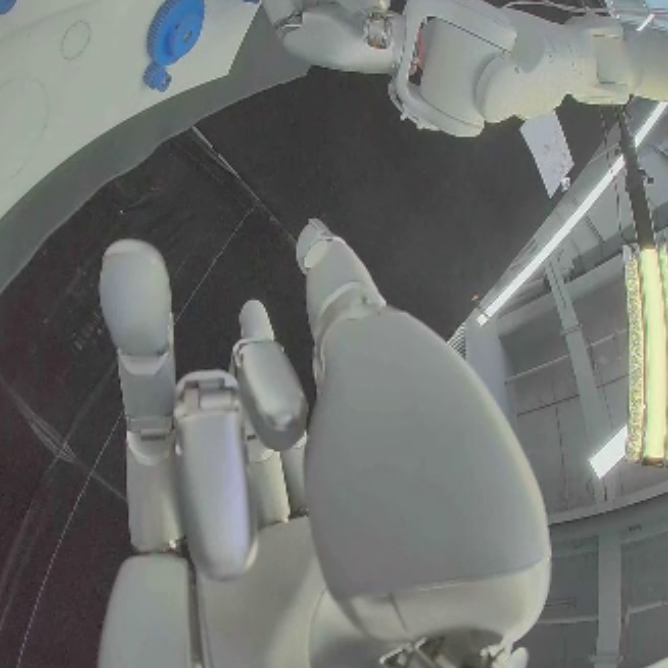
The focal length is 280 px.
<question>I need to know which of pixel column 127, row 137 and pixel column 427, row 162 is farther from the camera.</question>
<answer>pixel column 427, row 162</answer>
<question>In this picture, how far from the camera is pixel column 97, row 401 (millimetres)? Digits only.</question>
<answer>524</answer>
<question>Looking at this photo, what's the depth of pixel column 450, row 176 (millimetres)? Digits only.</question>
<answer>943</answer>
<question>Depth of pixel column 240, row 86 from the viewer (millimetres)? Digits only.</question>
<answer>380</answer>
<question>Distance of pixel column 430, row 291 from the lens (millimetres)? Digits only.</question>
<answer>1138</answer>
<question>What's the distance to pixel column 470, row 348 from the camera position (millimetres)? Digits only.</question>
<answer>2106</answer>
